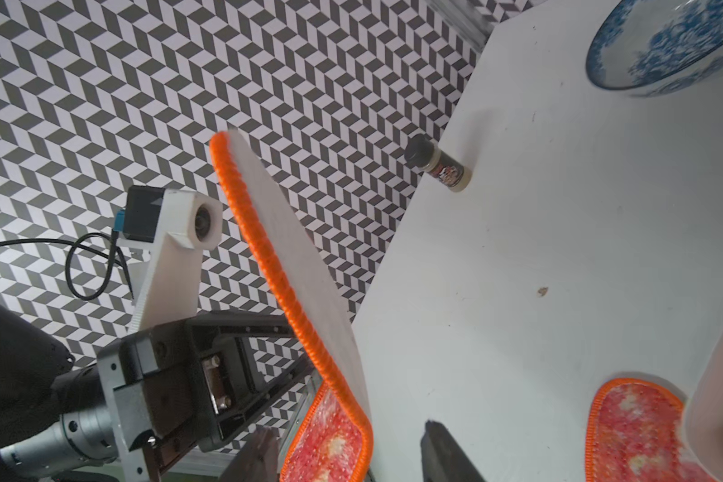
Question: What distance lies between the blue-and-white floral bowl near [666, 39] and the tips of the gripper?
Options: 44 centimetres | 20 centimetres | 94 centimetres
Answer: 44 centimetres

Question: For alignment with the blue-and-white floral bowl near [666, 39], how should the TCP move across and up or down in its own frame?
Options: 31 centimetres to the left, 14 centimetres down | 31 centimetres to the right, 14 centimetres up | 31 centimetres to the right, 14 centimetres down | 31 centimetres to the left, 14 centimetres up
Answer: 31 centimetres to the right, 14 centimetres up

